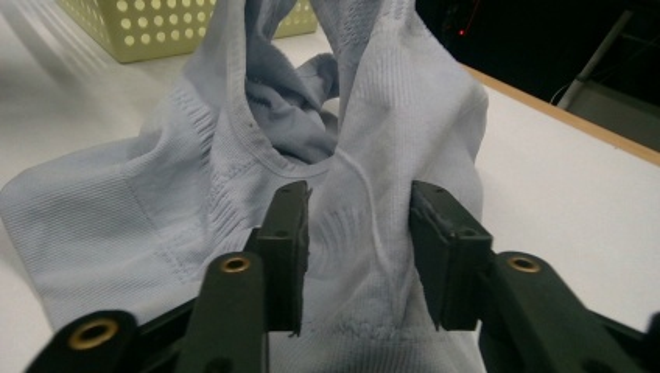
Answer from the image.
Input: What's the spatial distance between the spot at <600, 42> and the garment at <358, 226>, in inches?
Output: around 71.3 inches
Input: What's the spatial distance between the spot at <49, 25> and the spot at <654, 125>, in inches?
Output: around 74.9 inches
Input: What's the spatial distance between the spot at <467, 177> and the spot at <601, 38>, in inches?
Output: around 68.7 inches
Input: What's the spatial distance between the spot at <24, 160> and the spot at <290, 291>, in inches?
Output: around 9.4 inches
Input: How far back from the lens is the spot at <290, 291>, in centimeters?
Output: around 7.4 centimeters
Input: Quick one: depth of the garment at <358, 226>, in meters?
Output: around 0.117 meters
